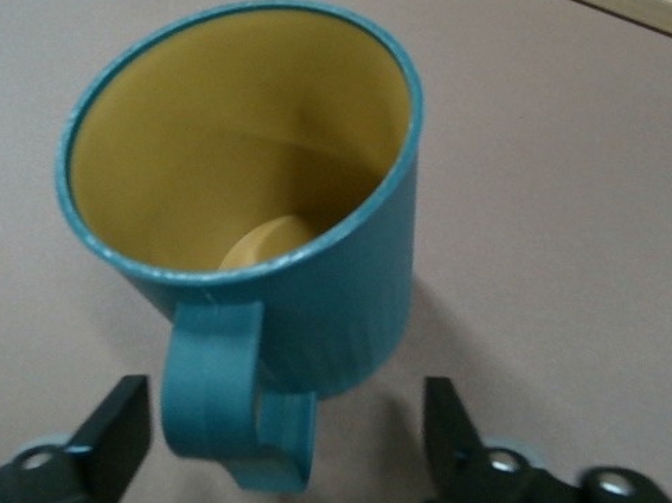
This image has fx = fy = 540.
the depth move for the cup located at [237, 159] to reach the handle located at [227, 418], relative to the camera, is closer
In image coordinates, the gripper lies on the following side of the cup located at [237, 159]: right.
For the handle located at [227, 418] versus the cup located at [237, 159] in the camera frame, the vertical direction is down.
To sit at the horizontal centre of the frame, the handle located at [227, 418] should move right.
